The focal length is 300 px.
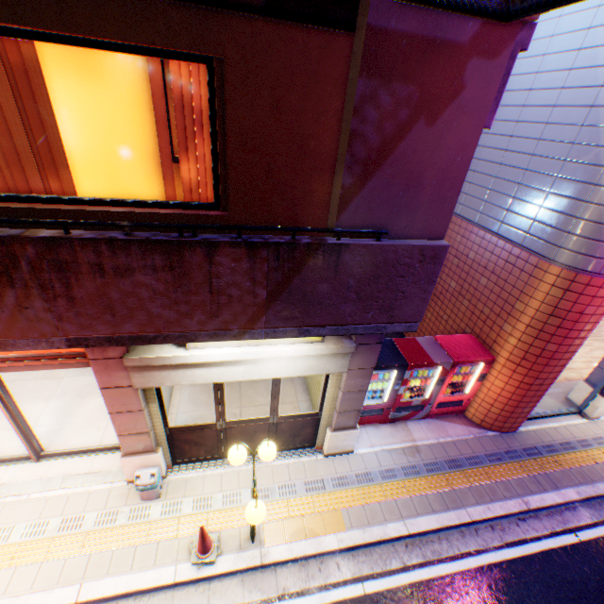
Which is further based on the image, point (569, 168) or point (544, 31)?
point (544, 31)

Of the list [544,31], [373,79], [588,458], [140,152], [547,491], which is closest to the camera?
[373,79]

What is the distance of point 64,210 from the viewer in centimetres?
360

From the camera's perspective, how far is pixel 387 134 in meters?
2.70

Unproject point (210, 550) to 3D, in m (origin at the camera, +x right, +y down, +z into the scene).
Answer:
(-1.52, 4.15, 5.04)

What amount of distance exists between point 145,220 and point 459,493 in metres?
7.79

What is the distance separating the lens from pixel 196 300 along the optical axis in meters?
3.09

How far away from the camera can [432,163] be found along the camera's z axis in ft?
9.59

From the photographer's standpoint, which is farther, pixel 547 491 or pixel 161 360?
pixel 547 491

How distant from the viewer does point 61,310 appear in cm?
286

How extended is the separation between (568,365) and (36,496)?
15.0m

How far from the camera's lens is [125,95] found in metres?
3.63

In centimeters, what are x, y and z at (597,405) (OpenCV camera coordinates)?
(803, 280, 820)

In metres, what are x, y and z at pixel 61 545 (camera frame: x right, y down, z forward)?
(-4.00, 4.06, 5.03)

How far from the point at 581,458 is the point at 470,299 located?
4641 millimetres

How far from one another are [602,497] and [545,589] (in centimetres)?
296

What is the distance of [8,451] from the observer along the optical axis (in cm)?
623

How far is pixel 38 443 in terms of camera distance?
601cm

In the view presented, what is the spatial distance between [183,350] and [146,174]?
2.52 metres

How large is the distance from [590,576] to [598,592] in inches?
8.7

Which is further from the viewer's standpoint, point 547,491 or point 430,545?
point 547,491

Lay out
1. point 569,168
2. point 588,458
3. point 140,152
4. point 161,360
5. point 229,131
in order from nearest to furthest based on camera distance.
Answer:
point 229,131, point 140,152, point 161,360, point 569,168, point 588,458

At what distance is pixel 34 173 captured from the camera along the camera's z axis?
11.9ft
